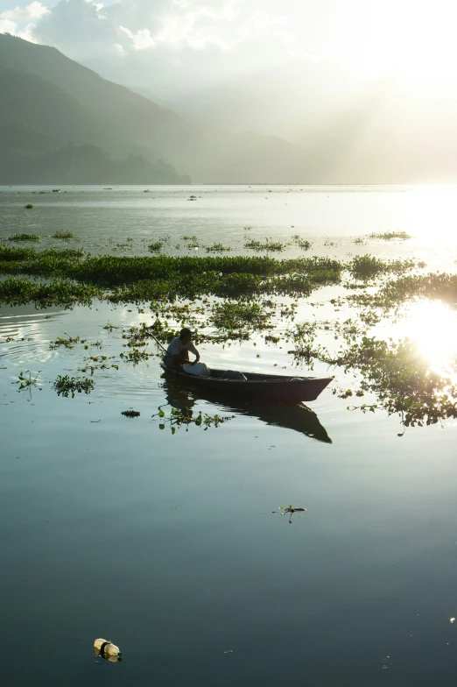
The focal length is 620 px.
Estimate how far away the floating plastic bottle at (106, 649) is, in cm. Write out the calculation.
Opposite edges: (93, 644), (120, 650)
Real span: about 27.3 cm
Span in the image = sqrt((120 - 93)^2 + (650 - 644)^2) = 28 px
Distance = focal length * real span / span in the image = 620 * 27.3 / 28 = 604.5 cm
